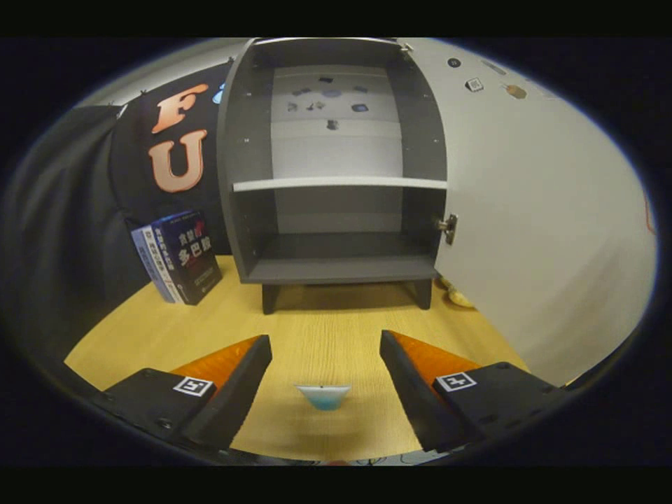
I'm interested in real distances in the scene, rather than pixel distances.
[INFO] spatial distance the point at 407,159 to the point at 425,388: 0.588 meters
[INFO] spatial distance the point at 281,231 to the point at 198,162: 0.525 meters
[INFO] spatial distance the point at 200,185 to the point at 226,422: 0.957 meters
[INFO] distance from camera to the point at 281,231: 0.656 meters
[INFO] the point at 226,422 distance from lens: 0.058 meters
[INFO] depth at the point at 407,159: 0.533 meters
[INFO] which farther the point at 200,185 or the point at 425,388: The point at 200,185
[INFO] the point at 198,162 range from camera: 0.731 meters
